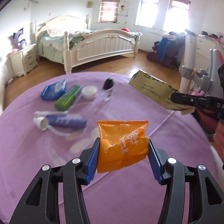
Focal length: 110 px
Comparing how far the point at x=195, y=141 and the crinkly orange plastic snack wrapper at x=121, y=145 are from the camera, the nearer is the crinkly orange plastic snack wrapper at x=121, y=145.
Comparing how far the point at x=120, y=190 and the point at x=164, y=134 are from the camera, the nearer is the point at x=120, y=190.
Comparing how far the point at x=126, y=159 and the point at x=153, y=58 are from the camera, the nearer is the point at x=126, y=159.
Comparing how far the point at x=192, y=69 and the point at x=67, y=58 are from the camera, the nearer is the point at x=192, y=69.
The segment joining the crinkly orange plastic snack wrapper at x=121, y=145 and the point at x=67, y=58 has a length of 1.51m.
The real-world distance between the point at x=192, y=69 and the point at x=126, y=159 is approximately 0.73m.
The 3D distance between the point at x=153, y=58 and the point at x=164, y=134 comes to 2.74m.
